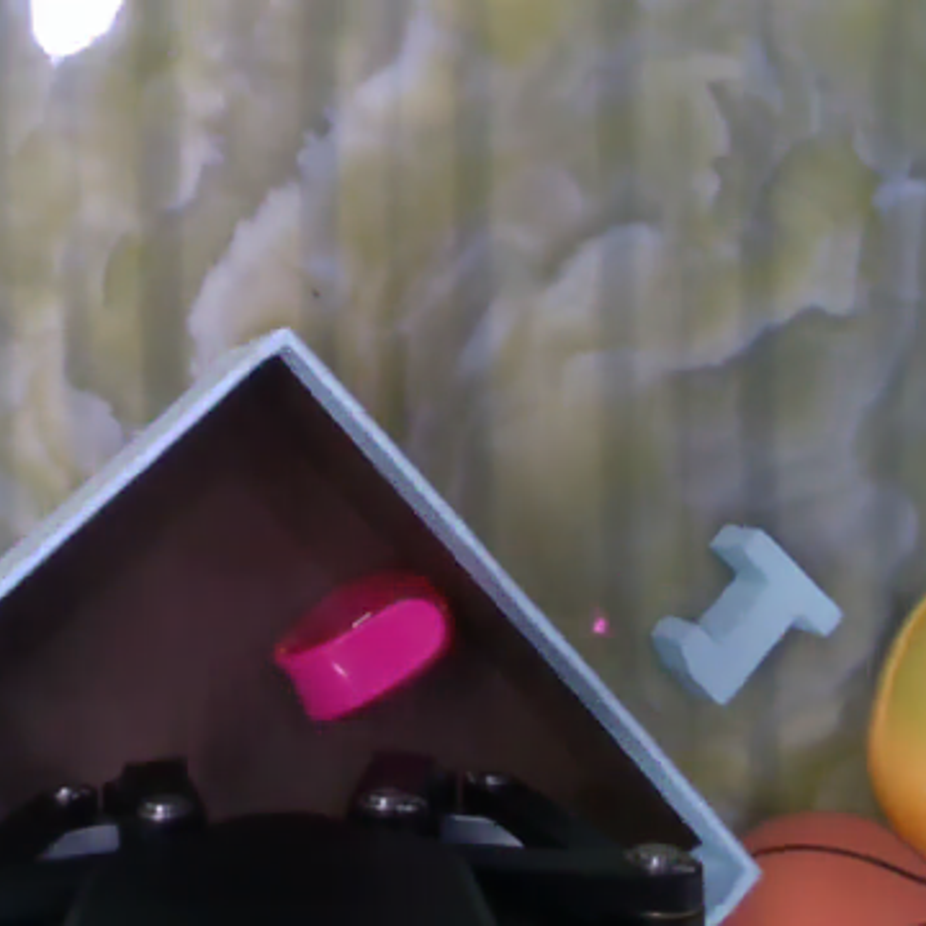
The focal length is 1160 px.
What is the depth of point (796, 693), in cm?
31.5
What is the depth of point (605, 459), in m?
0.30
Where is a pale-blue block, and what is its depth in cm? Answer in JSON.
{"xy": [711, 652], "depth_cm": 29.2}
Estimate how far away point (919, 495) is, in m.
0.32
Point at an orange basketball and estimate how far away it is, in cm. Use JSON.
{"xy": [842, 873], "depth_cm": 26.4}
